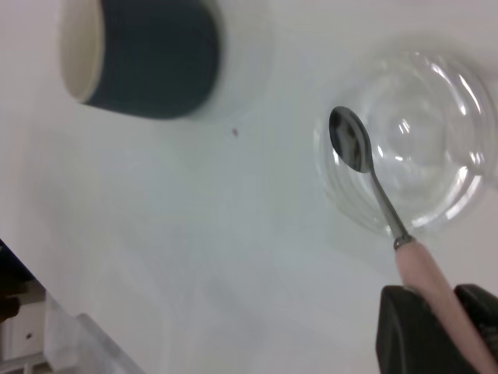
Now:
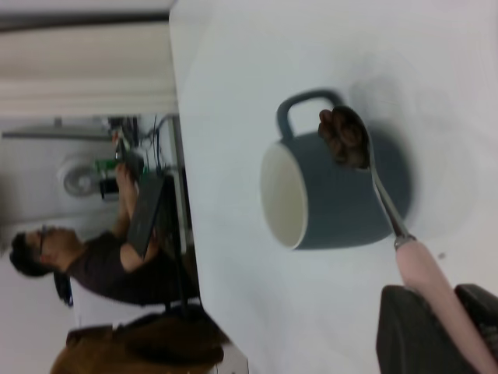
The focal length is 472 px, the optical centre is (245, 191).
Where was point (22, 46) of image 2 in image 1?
out of view
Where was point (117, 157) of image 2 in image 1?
out of view
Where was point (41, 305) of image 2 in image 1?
out of view
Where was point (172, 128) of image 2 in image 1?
out of view
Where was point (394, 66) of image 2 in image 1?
out of view
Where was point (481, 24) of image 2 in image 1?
out of view
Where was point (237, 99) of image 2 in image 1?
out of view
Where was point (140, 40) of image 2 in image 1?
out of view
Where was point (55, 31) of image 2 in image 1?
out of view
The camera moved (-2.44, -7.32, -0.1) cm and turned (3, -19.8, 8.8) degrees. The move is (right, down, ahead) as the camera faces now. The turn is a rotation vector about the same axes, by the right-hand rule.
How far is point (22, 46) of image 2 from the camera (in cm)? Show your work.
Same point in image 1: out of view, so can't triangulate
Estimated depth ≈ 82.3 cm
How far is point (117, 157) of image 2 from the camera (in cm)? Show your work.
Same point in image 1: out of view, so can't triangulate
Estimated depth ≈ 229.0 cm
